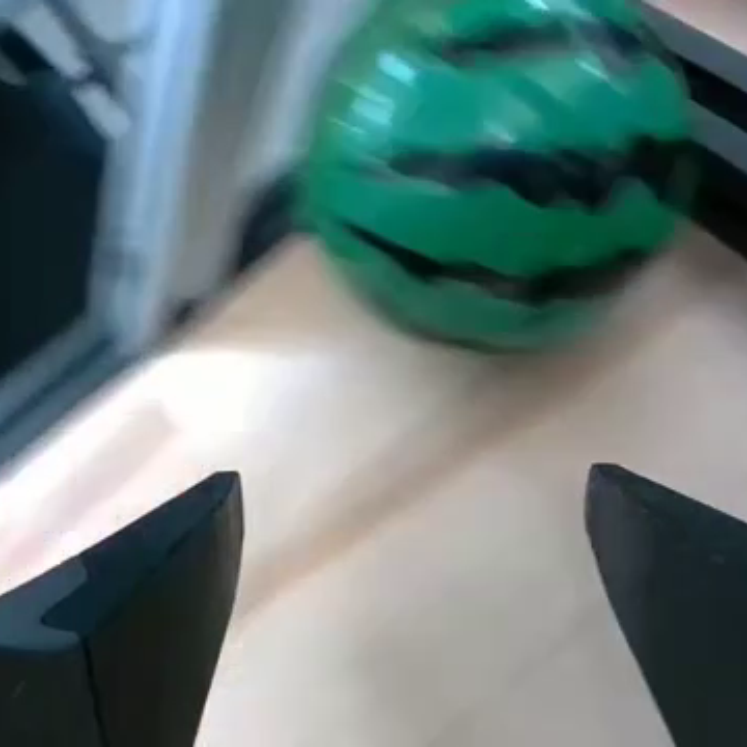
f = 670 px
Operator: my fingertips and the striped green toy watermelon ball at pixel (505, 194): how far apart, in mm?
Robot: 49 millimetres
